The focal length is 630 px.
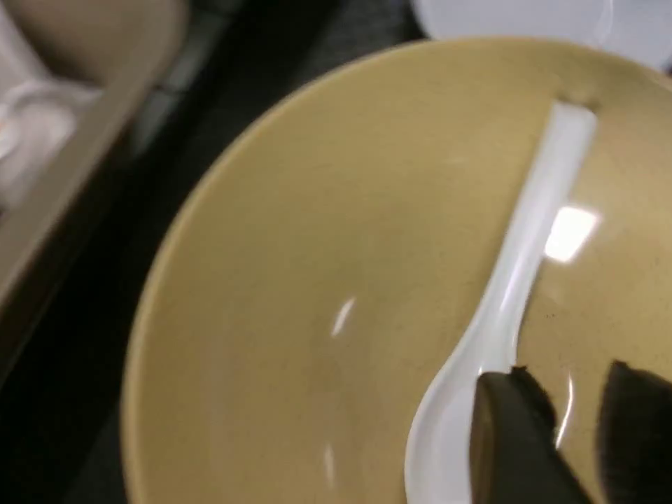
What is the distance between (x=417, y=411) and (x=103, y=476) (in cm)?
12.7

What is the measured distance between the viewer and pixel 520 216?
25.5cm

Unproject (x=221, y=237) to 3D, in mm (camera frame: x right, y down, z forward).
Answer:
(-38, -5, 211)

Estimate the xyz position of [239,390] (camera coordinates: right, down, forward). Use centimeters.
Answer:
(-3.4, 4.9, 22.1)

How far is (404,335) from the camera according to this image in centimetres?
26.1

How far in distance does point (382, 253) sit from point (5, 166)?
0.463 ft

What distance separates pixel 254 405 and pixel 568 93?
0.16m

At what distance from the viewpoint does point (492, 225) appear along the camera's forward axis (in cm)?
26.2

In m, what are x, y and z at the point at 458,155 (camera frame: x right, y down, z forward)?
(0.048, -0.038, 0.251)

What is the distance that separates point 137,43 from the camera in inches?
8.12

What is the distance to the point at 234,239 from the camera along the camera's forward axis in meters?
0.22

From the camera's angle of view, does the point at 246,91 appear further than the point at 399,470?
Yes

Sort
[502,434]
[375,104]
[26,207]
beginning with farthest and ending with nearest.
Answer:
[375,104] > [26,207] > [502,434]

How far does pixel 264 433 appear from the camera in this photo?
223mm

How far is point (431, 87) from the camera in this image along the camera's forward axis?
9.10 inches

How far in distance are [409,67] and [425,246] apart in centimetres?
7.5

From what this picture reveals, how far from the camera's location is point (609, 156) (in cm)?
24.3

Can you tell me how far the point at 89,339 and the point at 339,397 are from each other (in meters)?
0.11

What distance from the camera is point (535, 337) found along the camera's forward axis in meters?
0.26

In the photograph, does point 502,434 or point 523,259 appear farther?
point 523,259

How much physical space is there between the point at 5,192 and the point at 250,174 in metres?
0.08

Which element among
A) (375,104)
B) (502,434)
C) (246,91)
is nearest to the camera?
(502,434)

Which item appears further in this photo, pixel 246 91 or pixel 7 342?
pixel 246 91
